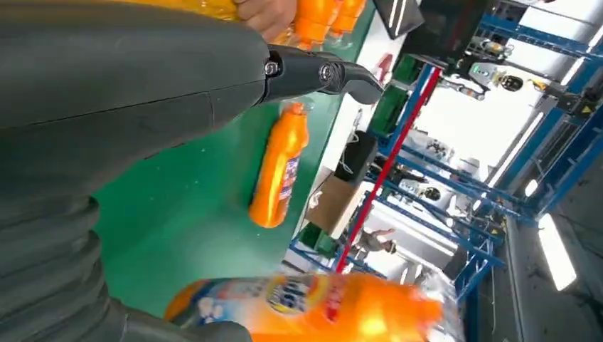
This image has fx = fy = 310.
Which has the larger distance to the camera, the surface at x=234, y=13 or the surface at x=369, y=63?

surface at x=369, y=63

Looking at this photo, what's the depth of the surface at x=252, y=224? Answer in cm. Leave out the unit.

73.5

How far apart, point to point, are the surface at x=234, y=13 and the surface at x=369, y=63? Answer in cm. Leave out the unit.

67.4

